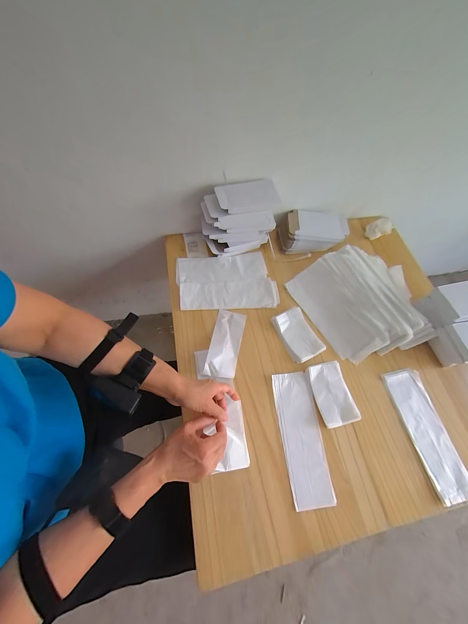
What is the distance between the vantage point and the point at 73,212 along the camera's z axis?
558 mm

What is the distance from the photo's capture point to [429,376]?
542 mm

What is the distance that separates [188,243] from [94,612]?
1093 mm

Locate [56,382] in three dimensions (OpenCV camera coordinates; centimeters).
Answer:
(-30.4, 12.1, 38.3)

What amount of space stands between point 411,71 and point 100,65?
50.2cm

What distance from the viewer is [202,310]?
0.576m

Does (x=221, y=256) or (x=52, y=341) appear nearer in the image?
(x=52, y=341)

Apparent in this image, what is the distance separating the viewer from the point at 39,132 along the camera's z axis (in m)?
0.403

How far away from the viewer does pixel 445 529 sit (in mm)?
770

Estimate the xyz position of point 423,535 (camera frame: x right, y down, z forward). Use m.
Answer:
(0.640, 0.754, 0.757)

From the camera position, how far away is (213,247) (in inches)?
24.85

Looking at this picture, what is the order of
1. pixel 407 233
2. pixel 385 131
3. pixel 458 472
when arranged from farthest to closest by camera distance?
1. pixel 407 233
2. pixel 385 131
3. pixel 458 472

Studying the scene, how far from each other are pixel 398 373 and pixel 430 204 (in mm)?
658

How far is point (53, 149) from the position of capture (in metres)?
0.429

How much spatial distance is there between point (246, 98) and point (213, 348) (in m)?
0.438

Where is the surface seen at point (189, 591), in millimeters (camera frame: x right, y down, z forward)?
(-134, 841, 675)

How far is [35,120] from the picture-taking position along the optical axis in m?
0.386

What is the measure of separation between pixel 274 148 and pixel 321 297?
364 millimetres

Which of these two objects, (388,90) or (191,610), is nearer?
(388,90)

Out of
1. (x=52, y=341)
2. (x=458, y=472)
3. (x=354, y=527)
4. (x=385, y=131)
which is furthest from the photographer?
(x=385, y=131)

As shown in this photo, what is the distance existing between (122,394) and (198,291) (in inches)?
13.12

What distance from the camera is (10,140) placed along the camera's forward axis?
16.77 inches

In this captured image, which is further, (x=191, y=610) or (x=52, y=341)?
(x=191, y=610)
